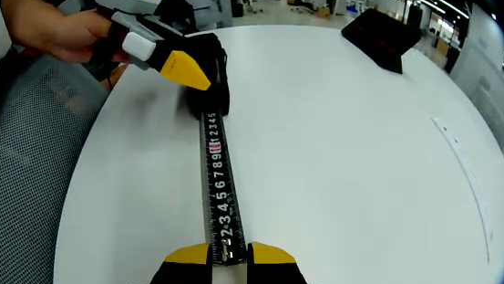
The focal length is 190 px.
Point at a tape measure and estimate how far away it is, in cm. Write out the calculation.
Location: (221, 202)
Edge pixels: (203, 191), (234, 185)
Span in pixels = √((234 - 203)² + (191 - 185)²) = 32 px
Real span ≈ 2.4 cm
Depth = focal length · real span / span in pixels = 190 · 2.4 / 32 = 14.2 cm
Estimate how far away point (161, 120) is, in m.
0.232
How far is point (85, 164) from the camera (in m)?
0.199
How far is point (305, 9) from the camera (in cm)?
320.4
